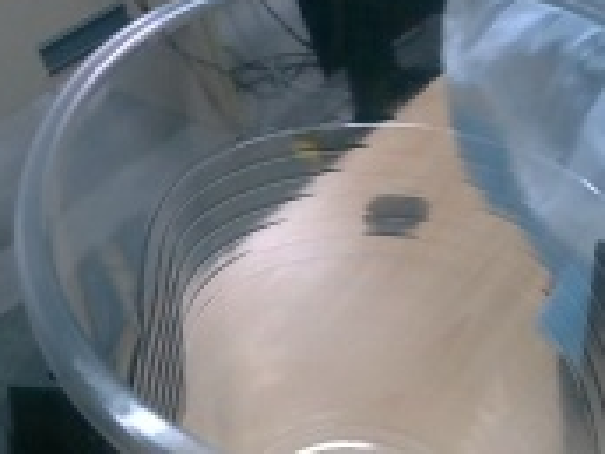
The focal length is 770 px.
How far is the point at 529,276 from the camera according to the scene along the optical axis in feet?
0.54

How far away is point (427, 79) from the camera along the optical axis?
0.512 feet

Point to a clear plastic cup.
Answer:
(441, 417)

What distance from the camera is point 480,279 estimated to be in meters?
0.17

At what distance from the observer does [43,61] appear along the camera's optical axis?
1521 millimetres

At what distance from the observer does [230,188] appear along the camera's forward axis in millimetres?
157

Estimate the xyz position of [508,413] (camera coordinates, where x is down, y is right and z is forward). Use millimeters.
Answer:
(42, 46, 169)

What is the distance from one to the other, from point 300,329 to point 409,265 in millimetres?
29

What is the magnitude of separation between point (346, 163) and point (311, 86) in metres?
0.02

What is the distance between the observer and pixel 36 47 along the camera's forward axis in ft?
4.92

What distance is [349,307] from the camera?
17.7 centimetres

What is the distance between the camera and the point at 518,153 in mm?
155

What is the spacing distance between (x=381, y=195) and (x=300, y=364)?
0.04m

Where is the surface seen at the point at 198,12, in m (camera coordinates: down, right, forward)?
(-0.035, -0.017, 0.125)
